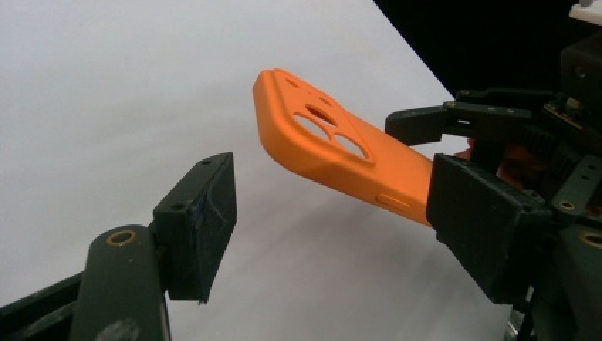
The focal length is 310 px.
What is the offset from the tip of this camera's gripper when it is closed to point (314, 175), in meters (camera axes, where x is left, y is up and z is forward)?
(0.005, 0.000, 0.008)

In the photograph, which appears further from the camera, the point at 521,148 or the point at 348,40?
the point at 348,40

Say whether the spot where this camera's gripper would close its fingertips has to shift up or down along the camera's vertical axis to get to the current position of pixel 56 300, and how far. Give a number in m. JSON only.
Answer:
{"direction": "down", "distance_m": 0.024}

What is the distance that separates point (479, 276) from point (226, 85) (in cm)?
23.0

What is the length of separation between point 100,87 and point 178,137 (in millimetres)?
58

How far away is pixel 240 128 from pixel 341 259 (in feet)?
0.421

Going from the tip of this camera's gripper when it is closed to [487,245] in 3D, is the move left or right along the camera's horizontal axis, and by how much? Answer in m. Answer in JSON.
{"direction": "right", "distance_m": 0.037}

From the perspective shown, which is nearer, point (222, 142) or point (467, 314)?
point (222, 142)

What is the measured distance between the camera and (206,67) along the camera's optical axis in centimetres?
25.6

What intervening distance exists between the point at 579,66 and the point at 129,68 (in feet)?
0.898

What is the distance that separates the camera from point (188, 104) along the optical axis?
0.757ft

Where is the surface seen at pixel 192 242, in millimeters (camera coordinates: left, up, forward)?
(25, -17, 71)

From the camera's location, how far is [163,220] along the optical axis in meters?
0.070

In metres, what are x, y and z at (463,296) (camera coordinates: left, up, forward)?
(-0.148, -0.115, 0.279)

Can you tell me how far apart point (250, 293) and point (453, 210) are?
0.465ft

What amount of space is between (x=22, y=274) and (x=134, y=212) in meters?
0.054

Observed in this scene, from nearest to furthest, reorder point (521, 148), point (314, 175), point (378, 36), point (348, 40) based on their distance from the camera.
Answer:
point (314, 175) → point (521, 148) → point (348, 40) → point (378, 36)

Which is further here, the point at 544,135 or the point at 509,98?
the point at 509,98

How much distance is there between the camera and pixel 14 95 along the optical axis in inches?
6.92

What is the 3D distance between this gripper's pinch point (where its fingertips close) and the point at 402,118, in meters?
0.107

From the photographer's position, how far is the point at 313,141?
118 millimetres

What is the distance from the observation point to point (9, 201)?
15.3cm

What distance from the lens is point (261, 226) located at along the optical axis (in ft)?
0.705

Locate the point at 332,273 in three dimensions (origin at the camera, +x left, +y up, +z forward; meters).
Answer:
(-0.023, -0.075, 0.225)

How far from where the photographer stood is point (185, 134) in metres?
0.218

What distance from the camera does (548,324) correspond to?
63 millimetres

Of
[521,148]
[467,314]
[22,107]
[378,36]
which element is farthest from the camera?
[378,36]
